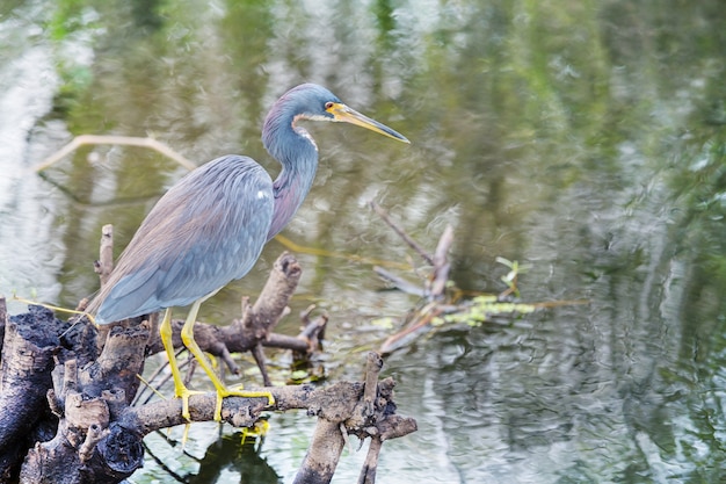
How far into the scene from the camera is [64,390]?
7.73 m

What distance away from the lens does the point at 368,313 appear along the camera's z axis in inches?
478

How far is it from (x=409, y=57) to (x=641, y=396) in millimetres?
8477

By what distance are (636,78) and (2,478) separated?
10.8 meters

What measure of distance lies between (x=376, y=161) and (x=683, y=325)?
167 inches

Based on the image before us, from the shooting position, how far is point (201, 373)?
35.6ft

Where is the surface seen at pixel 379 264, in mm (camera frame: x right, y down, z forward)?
(101, 132, 13172)

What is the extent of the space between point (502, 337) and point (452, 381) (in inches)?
37.1

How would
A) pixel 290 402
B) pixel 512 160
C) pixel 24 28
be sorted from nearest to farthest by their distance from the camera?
pixel 290 402 < pixel 512 160 < pixel 24 28

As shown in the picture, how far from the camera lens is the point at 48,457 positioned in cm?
773

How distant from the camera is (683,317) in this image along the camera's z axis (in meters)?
12.0

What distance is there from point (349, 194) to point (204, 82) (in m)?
3.22

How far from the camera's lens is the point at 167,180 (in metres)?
14.6

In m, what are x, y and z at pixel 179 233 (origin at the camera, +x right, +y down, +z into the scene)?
(-0.69, -0.03, 8.29)

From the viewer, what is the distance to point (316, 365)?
1117cm

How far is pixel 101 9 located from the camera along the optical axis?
19.7 m

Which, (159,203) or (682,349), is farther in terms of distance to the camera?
(682,349)

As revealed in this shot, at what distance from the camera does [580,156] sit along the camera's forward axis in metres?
15.8

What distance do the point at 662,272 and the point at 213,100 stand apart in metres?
5.13

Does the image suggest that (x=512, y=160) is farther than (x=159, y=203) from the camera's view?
Yes

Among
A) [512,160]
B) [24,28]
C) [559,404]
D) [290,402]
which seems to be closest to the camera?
[290,402]

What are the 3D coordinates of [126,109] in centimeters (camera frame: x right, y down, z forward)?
(-178, -100, 1656)

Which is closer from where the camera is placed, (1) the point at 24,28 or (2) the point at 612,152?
(2) the point at 612,152
